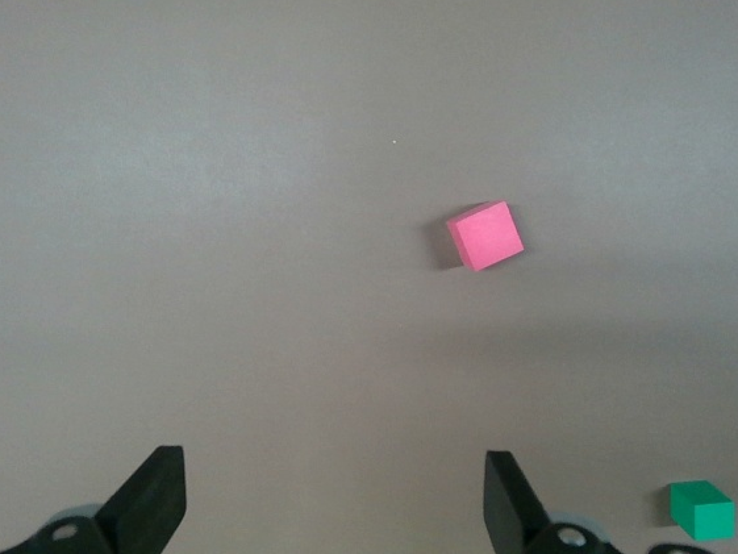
Operator: In terms of depth, which comes first from the camera: point <240, 292> or point <488, 509>?
Robot: Point <488, 509>
Operator: For this image, determine the depth of point <321, 300>.
Robot: 25 inches
Operator: I need to know if point <297, 300> is closer than 36 inches to the camera. Answer yes or no.
Robot: Yes
Operator: What depth does the camera see point <546, 216> at?
Robot: 24 inches
Operator: Can you tell how far point <671, 188> is from the camera?
Robot: 24 inches
